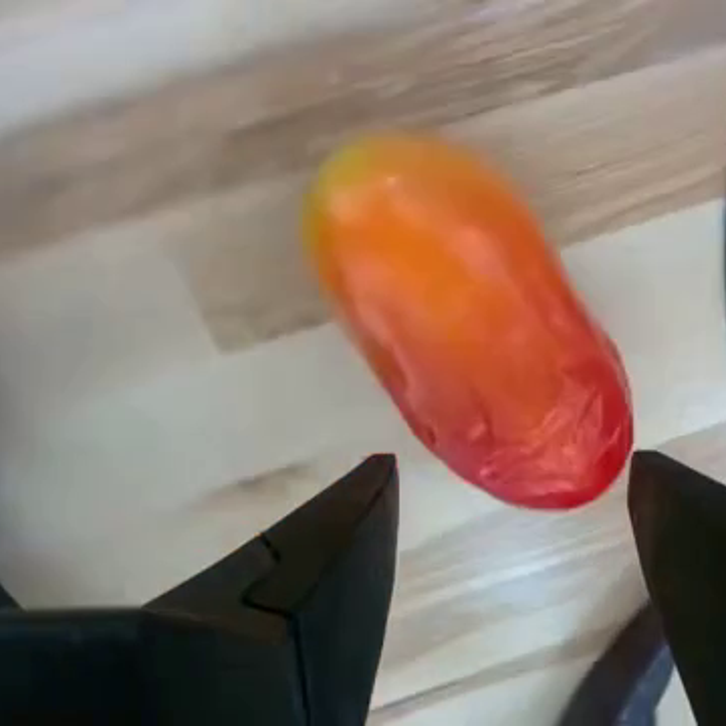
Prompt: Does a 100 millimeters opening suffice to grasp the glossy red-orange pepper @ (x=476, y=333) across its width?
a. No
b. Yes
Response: b

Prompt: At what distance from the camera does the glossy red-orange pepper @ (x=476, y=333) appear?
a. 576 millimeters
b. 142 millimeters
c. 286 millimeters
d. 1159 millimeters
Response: b

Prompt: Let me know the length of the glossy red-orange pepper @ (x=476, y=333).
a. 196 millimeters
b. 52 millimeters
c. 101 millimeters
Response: c

